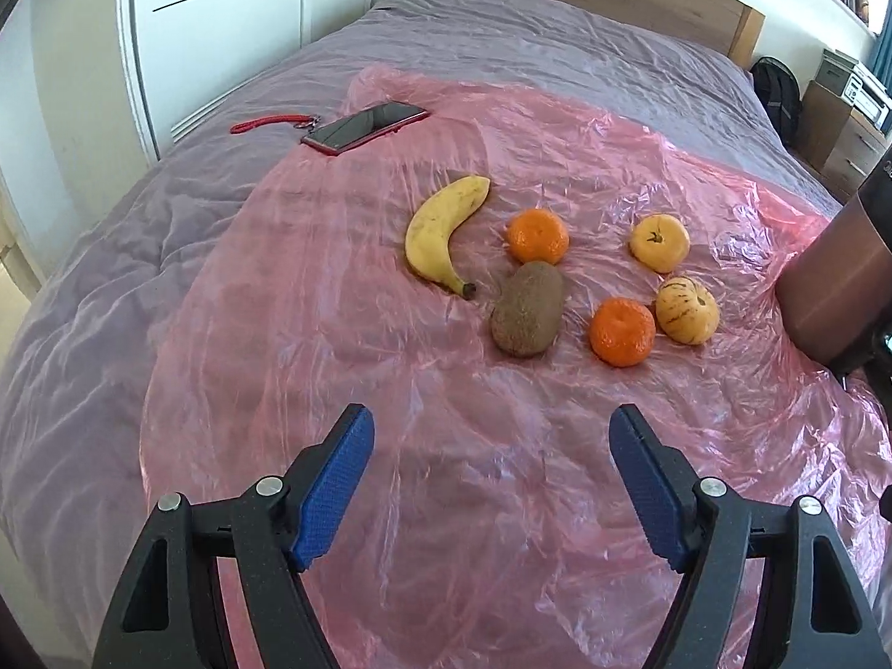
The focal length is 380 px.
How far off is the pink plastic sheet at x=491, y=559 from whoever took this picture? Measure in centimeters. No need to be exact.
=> Approximately 15 centimeters.
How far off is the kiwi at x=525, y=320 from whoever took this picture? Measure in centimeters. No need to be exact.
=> Approximately 23 centimeters.
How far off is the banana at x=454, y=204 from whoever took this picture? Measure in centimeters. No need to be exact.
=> Approximately 29 centimeters.
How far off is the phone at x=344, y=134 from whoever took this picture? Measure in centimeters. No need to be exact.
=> Approximately 38 centimeters.
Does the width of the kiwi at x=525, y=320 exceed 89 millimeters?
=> No.
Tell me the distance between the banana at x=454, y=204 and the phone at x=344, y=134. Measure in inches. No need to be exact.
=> Approximately 8 inches.
